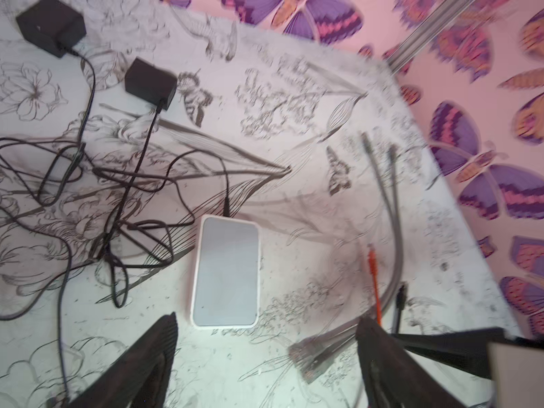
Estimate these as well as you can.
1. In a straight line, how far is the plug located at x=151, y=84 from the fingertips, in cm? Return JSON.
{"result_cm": 27.9}
